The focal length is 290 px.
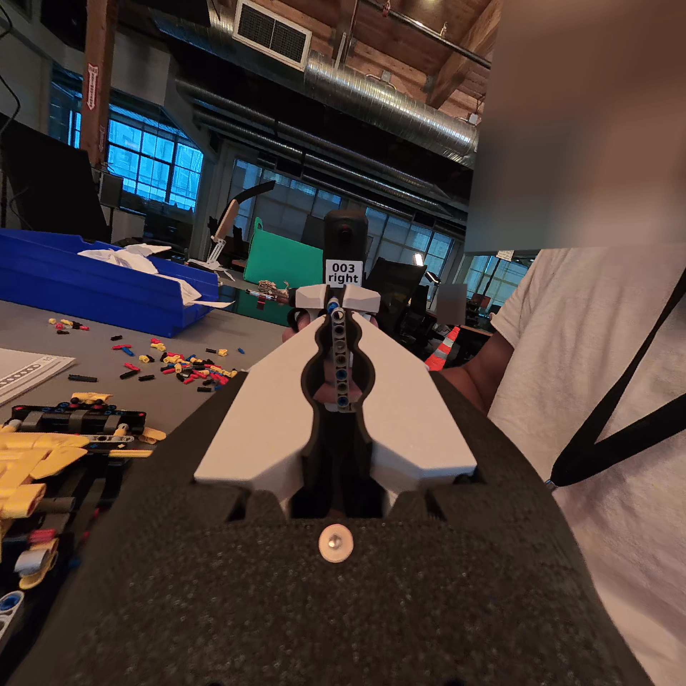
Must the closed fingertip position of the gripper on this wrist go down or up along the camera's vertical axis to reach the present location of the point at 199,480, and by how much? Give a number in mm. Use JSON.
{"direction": "down", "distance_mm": 45}

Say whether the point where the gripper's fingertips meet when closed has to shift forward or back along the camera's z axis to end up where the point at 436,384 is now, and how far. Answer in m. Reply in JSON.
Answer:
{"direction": "back", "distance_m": 0.062}

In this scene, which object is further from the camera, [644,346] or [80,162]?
[80,162]

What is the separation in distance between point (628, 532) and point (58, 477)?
389 mm

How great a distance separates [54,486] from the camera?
182 mm

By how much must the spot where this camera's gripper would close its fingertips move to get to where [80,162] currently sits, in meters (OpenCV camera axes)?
(-1.149, -0.776, 1.110)

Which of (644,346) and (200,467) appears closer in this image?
(200,467)

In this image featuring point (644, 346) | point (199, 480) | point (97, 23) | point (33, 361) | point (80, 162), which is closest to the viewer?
point (199, 480)

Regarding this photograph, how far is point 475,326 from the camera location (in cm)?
364.3

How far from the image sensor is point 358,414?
8.0 centimetres

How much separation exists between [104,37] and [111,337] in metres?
4.718

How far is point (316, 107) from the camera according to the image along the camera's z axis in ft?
14.789

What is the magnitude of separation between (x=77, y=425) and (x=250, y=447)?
24.8 cm

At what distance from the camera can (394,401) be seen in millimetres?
84

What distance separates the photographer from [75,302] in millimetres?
454

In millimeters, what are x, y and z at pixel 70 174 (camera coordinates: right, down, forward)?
(-1120, -694, 1185)

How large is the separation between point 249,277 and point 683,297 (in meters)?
1.457

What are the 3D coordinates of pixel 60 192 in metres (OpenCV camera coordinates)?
(-1.097, -0.585, 1.117)

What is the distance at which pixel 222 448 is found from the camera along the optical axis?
2.75 inches

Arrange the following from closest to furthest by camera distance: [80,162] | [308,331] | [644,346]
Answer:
[308,331]
[644,346]
[80,162]

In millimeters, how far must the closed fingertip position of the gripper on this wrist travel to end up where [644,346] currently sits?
234

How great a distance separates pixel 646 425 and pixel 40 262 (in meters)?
0.715

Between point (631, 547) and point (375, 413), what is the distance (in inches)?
10.03

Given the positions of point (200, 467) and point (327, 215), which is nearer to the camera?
point (200, 467)

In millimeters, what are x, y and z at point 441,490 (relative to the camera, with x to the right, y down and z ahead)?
(21, 32, 62)

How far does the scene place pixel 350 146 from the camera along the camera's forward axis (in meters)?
4.949

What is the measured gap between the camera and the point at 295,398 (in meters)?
0.084
